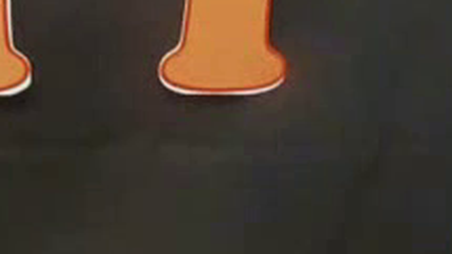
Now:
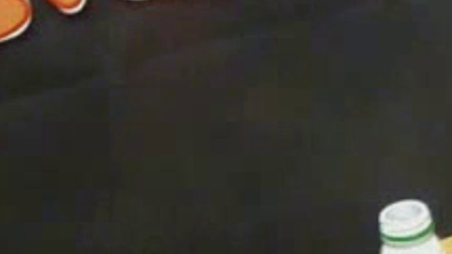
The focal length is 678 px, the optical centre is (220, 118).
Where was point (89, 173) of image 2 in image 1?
out of view
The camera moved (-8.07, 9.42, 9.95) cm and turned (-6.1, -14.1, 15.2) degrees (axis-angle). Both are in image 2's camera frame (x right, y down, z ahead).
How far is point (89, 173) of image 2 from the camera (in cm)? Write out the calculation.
Same point in image 1: out of view, so can't triangulate
Estimated depth ≈ 78.6 cm
